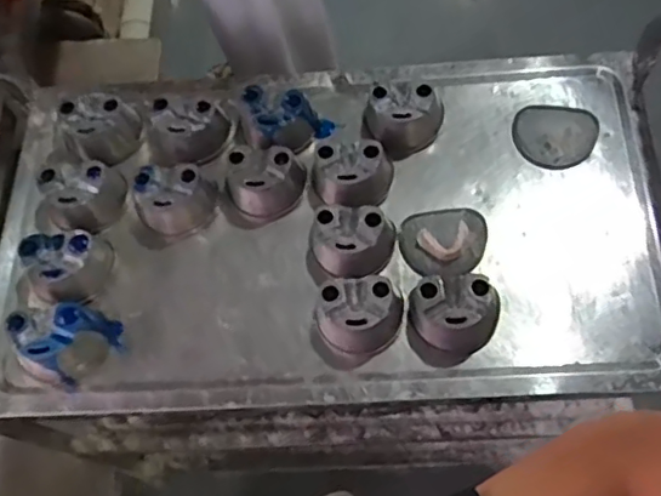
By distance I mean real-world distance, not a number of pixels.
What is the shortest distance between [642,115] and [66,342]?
855 millimetres

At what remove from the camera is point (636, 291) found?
0.87m

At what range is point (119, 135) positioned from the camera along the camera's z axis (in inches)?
40.41

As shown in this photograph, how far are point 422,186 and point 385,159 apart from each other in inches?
3.11

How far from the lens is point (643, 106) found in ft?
3.29

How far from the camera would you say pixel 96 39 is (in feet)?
6.62

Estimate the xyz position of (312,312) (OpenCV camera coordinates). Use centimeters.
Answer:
(-2.3, 8.3, 90.4)

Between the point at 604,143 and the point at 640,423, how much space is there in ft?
2.24

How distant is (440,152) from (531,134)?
150mm

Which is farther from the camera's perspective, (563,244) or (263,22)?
(263,22)

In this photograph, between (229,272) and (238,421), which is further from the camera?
(238,421)

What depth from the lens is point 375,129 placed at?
1010mm

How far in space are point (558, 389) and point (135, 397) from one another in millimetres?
517

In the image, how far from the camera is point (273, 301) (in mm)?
920

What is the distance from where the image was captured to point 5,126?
114.9 cm

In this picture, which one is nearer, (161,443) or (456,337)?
(456,337)

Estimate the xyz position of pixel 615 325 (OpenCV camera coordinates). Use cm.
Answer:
(36.0, 9.8, 85.1)

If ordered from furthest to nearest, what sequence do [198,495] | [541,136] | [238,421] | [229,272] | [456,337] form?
[198,495] > [238,421] > [541,136] > [229,272] > [456,337]

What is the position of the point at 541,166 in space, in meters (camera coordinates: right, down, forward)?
(0.303, -0.117, 0.972)

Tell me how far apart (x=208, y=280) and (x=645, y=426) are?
63.6 cm

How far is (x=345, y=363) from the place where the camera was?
0.88 metres

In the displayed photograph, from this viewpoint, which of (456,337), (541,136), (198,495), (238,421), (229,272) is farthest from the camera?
(198,495)

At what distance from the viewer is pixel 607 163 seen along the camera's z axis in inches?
38.82
